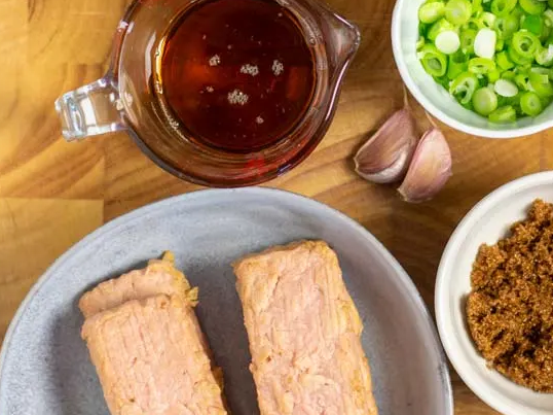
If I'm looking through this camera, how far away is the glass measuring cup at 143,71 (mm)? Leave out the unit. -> 552
